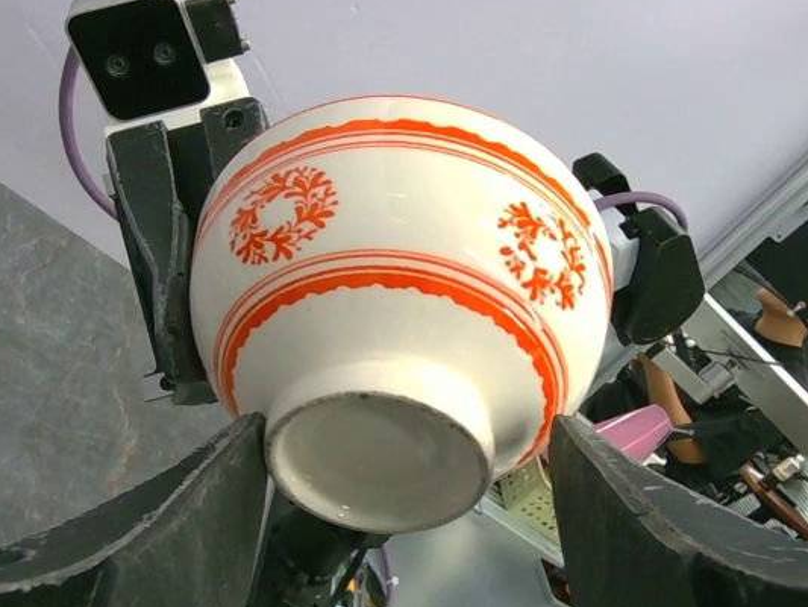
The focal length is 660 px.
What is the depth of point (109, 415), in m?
0.55
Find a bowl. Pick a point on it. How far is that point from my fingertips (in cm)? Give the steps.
Where the fingertips would meet: at (412, 431), depth ~ 14.9 cm
Bowl: at (404, 263), depth ~ 12.9 cm
Forward = object depth - fingertip depth = 12.9 - 14.9 = -2.0 cm
Right of the fingertips ~ -0.1 cm
Down from the fingertips ~ -3.6 cm
Total distance = sqrt(forward**2 + right**2 + down**2) = sqrt((-2.0)**2 + (-0.1)**2 + (-3.6)**2) = 4.1 cm
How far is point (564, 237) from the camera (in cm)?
14.5
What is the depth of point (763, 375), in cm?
95.3
